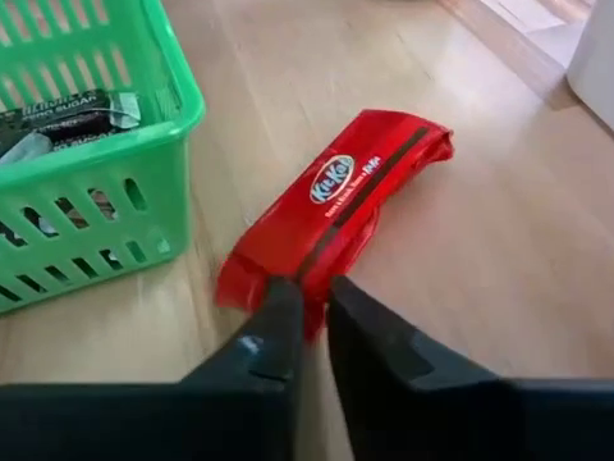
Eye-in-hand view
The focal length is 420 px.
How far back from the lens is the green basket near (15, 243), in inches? About 4 inches.
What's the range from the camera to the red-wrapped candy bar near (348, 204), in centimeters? About 12 centimeters.
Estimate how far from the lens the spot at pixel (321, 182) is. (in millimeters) About 122 millimeters.
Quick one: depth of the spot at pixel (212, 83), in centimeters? About 18 centimeters.
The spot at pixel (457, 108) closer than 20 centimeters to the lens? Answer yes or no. Yes.
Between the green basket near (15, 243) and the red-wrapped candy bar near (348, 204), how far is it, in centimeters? About 8 centimeters.
